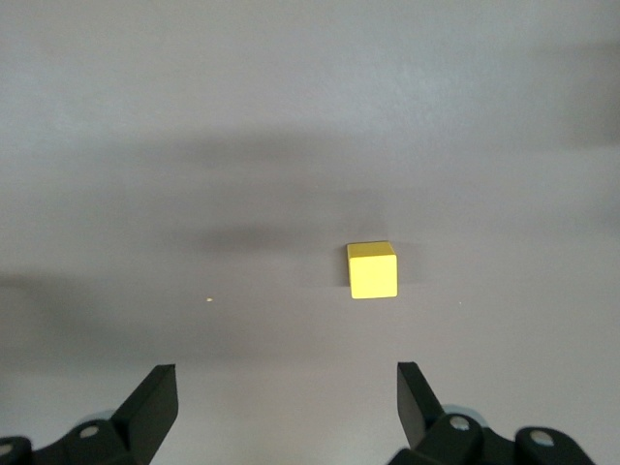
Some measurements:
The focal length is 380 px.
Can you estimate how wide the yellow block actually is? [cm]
Around 5.2 centimetres, I'd say.
